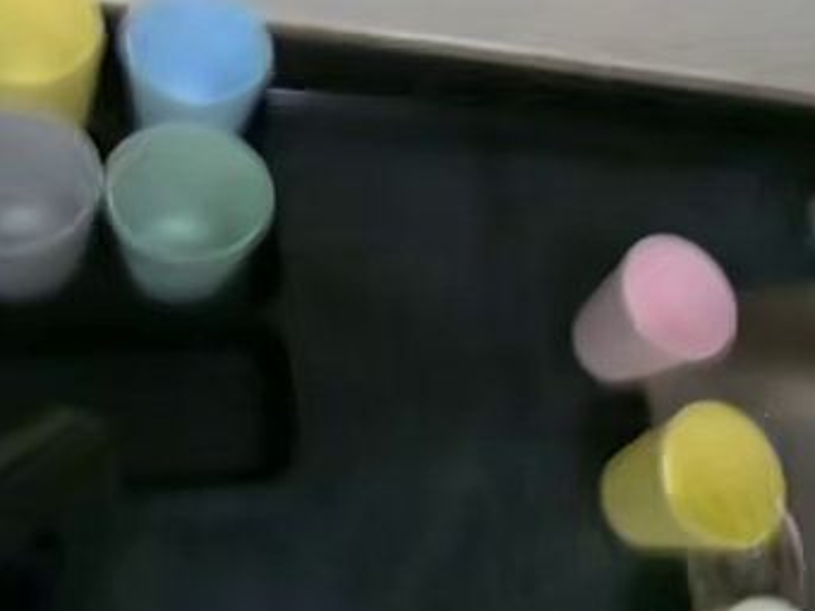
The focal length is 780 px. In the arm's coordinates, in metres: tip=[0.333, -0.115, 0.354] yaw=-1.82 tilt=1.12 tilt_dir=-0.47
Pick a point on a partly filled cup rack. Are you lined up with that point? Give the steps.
Partly filled cup rack: pixel (171, 415)
Spot straight below the gripper: below the picture
Gap right in the picture ≈ -0.030 m
Gap up in the picture ≈ 0.122 m
Picture right, in the arm's axes = (cos(yaw), sin(yaw)) = (cos(-1.82), sin(-1.82)) = (-0.247, -0.969)
Picture up, in the arm's axes = (-sin(yaw), cos(yaw)) = (0.969, -0.247)
Move = gap right × picture right + gap up × picture up = -0.030 × (-0.247, -0.969) + 0.122 × (0.969, -0.247) = (0.126, -0.001) m
Target = tip + move = (0.333, -0.115) + (0.126, -0.001) = (0.459, -0.116) m
Distance to move = √(0.126² + (-0.001)²) = 0.126 m
Lined up (within 0.02 m)? 0.126 ≥ 0.02, so no
